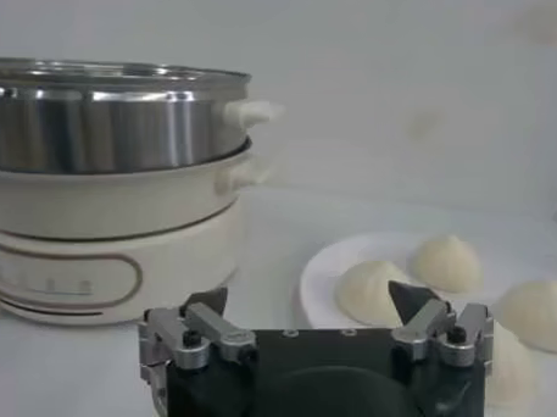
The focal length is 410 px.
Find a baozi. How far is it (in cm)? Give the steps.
Position in the image: (444, 266)
Edges: (412, 263), (479, 263)
Apparent size = 479 - 412 = 67 px
True size ≈ 7.5 cm
Depth = focal length * true size / apparent size = 410 * 7.5 / 67 = 45.9 cm
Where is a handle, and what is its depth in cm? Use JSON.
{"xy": [246, 114], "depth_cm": 36.8}
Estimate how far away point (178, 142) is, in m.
0.339
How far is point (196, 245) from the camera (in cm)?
38.2
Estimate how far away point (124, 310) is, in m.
0.360
